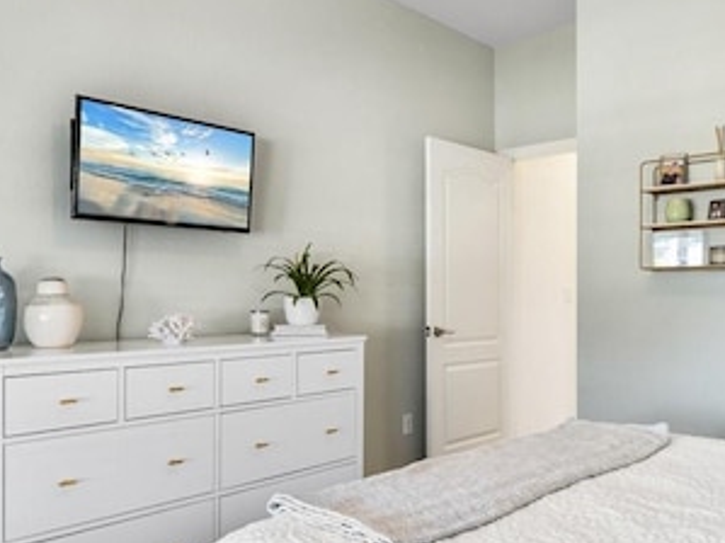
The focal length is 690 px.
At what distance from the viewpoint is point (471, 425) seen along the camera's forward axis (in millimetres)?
4086

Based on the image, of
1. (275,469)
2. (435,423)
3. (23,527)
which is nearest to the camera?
(23,527)

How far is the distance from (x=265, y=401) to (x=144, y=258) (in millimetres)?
804

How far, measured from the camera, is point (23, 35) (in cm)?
267

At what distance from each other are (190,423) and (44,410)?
0.47 m

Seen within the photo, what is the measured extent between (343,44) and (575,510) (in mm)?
2913

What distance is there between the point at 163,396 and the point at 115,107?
43.5 inches

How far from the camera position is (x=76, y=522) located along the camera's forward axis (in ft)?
7.28

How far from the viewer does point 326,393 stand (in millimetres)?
2869

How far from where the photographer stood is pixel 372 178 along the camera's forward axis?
12.6 feet

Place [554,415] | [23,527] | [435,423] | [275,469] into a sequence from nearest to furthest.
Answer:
[23,527] < [275,469] < [435,423] < [554,415]

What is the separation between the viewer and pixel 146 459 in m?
2.35

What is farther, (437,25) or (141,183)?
(437,25)

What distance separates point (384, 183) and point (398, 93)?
53 centimetres

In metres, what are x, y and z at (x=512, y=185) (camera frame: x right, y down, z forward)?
(0.99, -0.56, 4.46)

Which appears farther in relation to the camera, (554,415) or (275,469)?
(554,415)

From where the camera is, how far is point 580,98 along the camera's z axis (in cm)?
335

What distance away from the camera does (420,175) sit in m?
4.09

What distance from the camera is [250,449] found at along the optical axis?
2.61 metres

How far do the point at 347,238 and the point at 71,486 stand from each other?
1.90m

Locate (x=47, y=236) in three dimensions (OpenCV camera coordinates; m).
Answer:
(-1.13, -0.12, 2.69)

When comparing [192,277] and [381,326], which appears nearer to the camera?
[192,277]

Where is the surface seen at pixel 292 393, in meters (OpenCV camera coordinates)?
(-0.26, 0.48, 2.75)
